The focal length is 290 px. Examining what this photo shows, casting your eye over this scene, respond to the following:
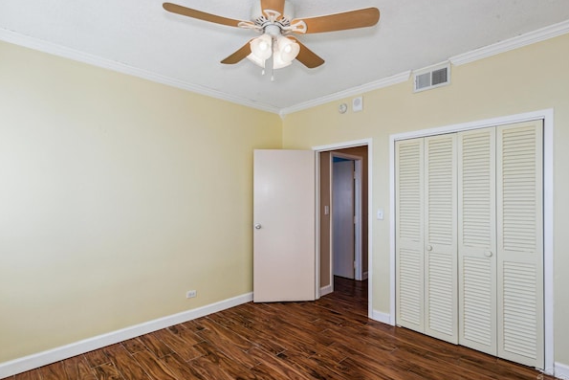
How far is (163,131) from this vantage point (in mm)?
3050

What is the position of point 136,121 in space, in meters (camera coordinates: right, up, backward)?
(-1.45, 0.67, -2.87)

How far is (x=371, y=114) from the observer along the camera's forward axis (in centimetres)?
326

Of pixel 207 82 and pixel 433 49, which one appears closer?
pixel 433 49

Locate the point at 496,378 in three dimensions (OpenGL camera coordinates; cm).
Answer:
(156, -139, -211)

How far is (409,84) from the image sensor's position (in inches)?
116

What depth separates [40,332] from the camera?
232 cm

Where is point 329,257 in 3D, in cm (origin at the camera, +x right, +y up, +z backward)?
(64, -95, -412)

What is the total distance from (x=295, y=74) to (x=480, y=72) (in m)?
1.64

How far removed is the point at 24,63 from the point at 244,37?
1733mm

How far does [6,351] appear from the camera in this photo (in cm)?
218

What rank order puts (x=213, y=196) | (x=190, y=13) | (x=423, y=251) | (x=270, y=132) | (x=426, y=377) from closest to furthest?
1. (x=190, y=13)
2. (x=426, y=377)
3. (x=423, y=251)
4. (x=213, y=196)
5. (x=270, y=132)

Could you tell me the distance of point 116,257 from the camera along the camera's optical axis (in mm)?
2719

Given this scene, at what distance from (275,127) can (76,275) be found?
2877mm

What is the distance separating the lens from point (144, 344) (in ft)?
8.78

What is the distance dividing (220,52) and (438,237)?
2609 mm

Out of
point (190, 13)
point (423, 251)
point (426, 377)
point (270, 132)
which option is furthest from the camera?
point (270, 132)

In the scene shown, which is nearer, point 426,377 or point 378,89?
point 426,377

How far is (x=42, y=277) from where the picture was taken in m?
2.34

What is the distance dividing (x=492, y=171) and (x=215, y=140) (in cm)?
280

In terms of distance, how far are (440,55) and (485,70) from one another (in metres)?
0.39

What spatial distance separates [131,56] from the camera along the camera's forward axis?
2.61 m

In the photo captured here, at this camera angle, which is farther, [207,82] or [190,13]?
[207,82]
